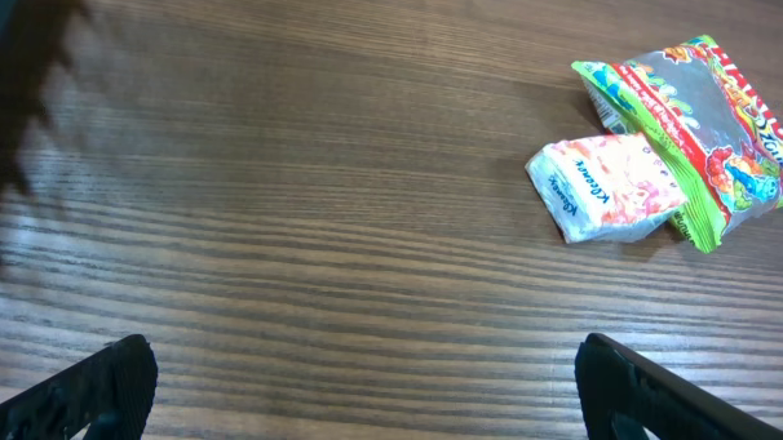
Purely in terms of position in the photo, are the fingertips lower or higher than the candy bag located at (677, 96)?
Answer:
lower
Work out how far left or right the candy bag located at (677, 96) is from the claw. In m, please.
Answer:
right 0.187
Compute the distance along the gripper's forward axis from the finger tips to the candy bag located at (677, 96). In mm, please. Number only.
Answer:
188
